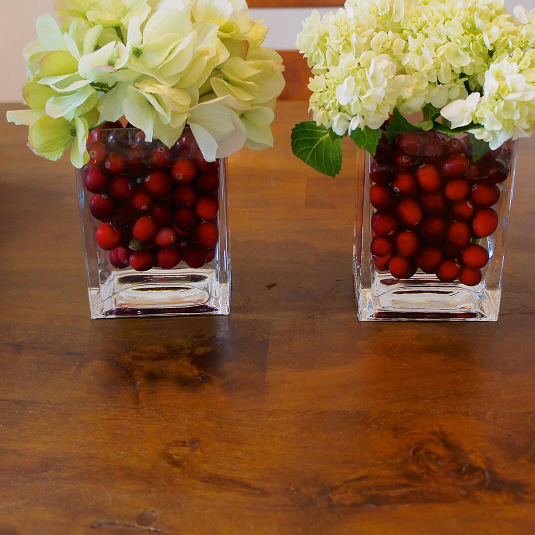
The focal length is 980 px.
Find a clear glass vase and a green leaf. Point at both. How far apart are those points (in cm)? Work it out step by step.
Clear glass vase: at (153, 227), depth ≈ 67.3 cm
Green leaf: at (317, 147), depth ≈ 67.6 cm
Gap in the image plane ≈ 12.6 cm
Depth gap = 67.6 - 67.3 = 0.3 cm
Distance = sqrt(gap in the image plane^2 + depth gap^2) = sqrt(12.6^2 + 0.3^2) = 12.6 cm
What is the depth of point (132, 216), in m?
0.674
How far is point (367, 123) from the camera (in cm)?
62.0
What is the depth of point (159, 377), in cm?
64.8
